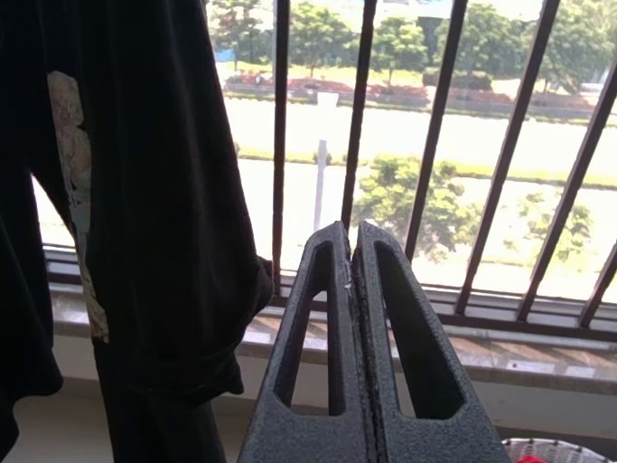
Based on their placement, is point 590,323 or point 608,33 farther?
point 590,323

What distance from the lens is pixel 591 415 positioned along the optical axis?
4.004 ft

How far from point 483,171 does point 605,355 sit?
0.487 meters

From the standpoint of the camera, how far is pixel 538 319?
1.188 meters

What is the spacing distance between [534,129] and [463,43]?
195mm

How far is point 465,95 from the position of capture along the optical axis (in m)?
0.954

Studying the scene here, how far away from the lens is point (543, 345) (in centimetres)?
120.4

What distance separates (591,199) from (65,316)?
40.41 inches

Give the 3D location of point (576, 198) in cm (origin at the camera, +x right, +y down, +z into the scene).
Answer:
(46.5, -5.7, 104.2)

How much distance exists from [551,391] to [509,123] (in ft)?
1.838

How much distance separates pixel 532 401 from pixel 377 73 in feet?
2.433

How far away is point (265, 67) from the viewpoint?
94.8 cm

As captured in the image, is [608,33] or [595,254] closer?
[608,33]

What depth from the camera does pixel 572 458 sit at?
957 millimetres

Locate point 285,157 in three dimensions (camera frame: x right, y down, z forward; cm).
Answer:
(-4.2, -12.6, 102.8)

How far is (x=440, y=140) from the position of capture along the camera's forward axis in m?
1.009

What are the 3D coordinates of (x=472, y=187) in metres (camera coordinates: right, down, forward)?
(0.290, -0.077, 1.063)

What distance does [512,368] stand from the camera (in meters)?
1.156

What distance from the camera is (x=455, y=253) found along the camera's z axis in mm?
1163

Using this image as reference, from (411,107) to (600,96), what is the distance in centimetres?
28.9
